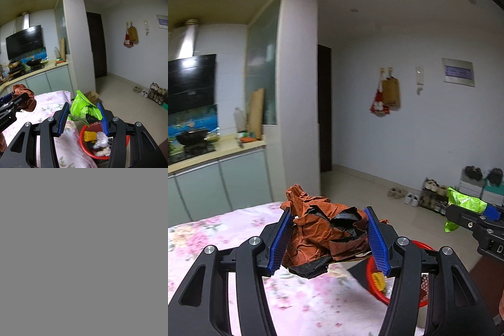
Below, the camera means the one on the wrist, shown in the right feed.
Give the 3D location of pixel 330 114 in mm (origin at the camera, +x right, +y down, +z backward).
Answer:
(-84, -825, -2385)

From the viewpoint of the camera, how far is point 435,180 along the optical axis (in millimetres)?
1645

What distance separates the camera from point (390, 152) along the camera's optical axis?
1.979m

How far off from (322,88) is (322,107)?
0.951 feet

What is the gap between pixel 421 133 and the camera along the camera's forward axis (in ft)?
5.358

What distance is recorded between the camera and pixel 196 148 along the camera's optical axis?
91.2 centimetres

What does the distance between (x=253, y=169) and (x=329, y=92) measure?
1715 mm

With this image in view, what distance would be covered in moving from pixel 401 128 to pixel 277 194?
1550 mm

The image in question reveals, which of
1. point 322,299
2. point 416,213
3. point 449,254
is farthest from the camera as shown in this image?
point 416,213

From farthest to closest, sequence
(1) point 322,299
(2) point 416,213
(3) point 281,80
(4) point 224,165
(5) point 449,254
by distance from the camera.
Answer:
(2) point 416,213 → (4) point 224,165 → (3) point 281,80 → (1) point 322,299 → (5) point 449,254

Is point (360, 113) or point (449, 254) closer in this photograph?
point (449, 254)

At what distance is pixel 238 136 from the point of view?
1326 mm

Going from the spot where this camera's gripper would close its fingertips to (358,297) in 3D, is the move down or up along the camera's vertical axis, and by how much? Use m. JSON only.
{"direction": "down", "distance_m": 0.199}

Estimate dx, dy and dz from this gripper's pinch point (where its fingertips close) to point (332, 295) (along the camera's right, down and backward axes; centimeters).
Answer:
(0.4, 19.6, -9.3)

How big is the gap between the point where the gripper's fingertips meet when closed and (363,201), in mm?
1705

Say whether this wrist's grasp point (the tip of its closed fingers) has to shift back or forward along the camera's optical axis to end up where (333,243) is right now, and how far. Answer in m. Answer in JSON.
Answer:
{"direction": "back", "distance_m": 0.037}

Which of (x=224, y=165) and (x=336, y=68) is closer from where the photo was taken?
(x=224, y=165)

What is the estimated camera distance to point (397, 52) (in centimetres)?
146.9

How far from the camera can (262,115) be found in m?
1.062

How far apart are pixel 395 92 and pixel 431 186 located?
43.75 inches

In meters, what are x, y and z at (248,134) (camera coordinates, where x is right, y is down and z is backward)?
(-0.766, -0.301, -1.238)

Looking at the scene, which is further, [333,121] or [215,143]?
[333,121]

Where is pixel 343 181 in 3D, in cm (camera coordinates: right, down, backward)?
(10.8, 19.4, -223.9)

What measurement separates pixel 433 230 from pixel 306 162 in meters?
1.326

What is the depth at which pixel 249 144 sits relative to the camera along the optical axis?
3.410 ft

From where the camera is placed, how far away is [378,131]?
79.42 inches

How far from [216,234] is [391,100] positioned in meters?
1.906
